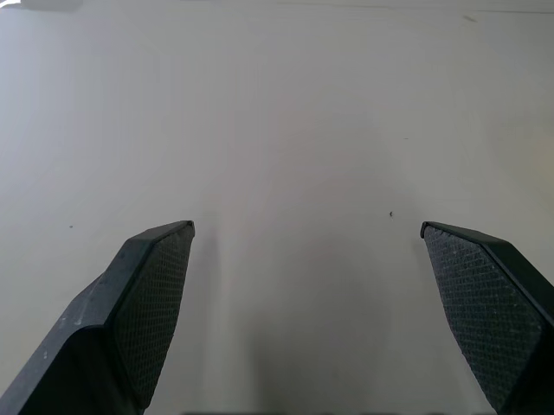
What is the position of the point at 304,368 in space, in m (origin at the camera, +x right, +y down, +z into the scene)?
(0.008, 0.046, 0.099)

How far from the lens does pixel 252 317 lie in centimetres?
10.8

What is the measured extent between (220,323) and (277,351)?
0.02 m

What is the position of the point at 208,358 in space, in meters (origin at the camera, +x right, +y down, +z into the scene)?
(-0.021, 0.044, 0.101)

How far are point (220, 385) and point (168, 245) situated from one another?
0.147 feet

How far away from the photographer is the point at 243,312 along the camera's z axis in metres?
0.11

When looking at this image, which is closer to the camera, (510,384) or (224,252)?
(510,384)

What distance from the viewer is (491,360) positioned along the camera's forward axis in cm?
6.9

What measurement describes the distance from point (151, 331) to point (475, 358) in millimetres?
70

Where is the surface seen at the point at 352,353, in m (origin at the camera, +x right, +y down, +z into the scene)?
(0.022, 0.042, 0.099)

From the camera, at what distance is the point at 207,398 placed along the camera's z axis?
9.5 centimetres

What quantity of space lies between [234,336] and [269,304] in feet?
0.05

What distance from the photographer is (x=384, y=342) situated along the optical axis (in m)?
0.10

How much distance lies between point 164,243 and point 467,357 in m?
0.07

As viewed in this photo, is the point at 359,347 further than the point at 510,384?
Yes

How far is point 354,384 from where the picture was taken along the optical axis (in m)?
0.10

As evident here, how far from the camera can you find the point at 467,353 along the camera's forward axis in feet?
0.25

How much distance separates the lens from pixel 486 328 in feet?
0.23

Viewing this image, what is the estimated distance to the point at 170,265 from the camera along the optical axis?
83 mm

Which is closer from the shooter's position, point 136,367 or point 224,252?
point 136,367

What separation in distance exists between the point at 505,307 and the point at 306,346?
2.21 inches
